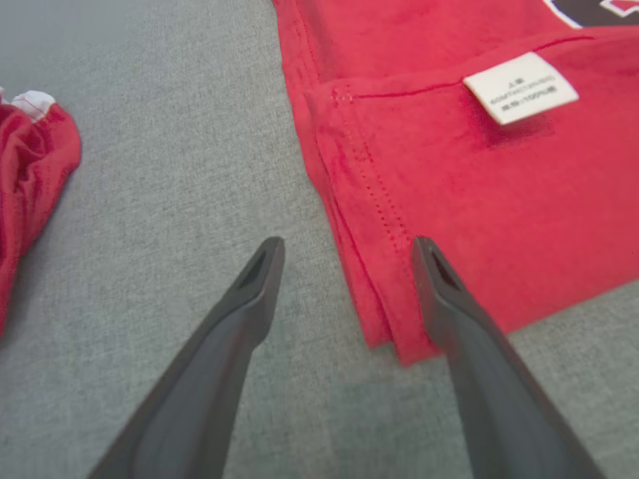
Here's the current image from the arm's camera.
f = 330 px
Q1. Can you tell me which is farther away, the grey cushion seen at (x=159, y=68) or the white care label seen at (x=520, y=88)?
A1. grey cushion

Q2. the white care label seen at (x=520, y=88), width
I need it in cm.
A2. 2.8

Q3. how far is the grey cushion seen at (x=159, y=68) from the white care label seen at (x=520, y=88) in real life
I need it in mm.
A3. 185

